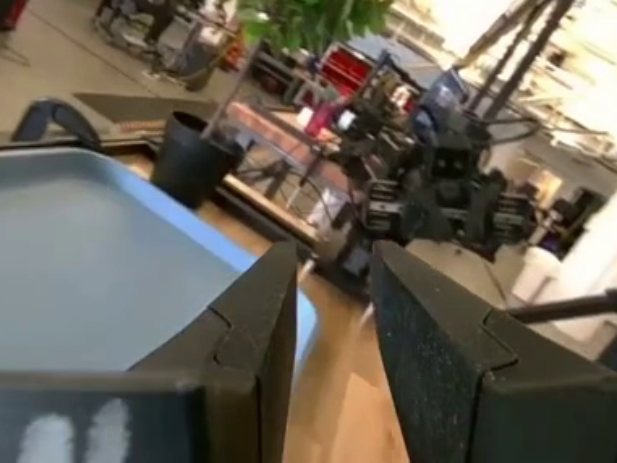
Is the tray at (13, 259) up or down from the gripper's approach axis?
down
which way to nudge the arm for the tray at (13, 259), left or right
left
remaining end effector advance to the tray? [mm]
268
